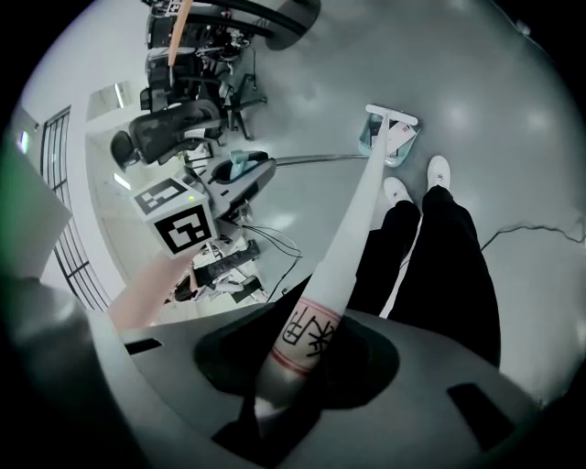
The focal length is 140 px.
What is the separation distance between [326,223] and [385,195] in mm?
480

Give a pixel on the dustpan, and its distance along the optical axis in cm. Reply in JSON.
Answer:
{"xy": [394, 158], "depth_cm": 53.9}

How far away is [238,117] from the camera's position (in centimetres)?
103.3

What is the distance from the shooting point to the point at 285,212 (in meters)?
1.369

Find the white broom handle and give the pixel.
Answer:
(342, 247)

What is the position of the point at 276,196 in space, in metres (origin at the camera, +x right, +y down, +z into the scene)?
(-0.192, -0.388, 1.370)

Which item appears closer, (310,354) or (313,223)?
(310,354)

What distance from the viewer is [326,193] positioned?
0.935 metres

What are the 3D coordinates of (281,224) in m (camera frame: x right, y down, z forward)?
(-0.147, -0.107, 1.512)

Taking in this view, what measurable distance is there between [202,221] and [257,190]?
0.298 feet

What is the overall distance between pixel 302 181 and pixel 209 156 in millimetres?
2329

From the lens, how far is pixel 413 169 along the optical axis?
49.7cm

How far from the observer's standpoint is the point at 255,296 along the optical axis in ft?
13.114

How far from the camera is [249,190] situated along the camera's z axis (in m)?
0.181

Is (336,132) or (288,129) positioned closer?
(336,132)

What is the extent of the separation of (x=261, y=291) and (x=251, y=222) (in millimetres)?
2725

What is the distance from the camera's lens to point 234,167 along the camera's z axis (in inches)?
7.07

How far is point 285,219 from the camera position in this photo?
1.419m

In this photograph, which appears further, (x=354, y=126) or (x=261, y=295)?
(x=261, y=295)
